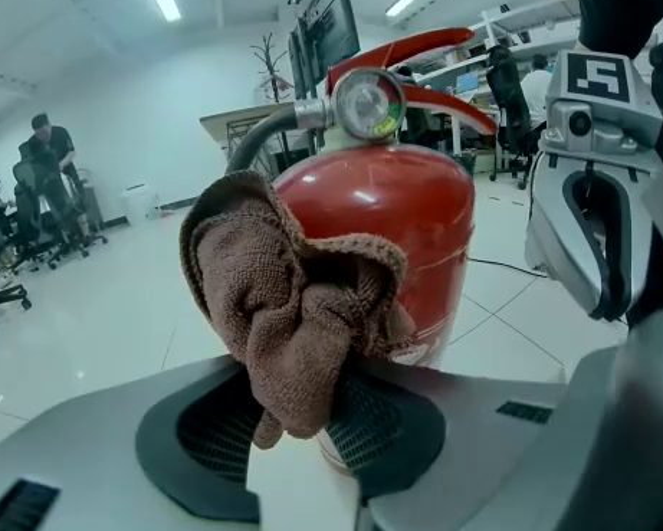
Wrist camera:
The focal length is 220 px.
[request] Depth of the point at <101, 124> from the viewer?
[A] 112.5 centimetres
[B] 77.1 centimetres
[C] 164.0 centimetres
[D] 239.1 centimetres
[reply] [C] 164.0 centimetres
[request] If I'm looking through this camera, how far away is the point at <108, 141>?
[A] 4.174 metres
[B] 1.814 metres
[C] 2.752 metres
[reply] [B] 1.814 metres
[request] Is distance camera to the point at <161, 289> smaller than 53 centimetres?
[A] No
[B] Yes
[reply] [A] No
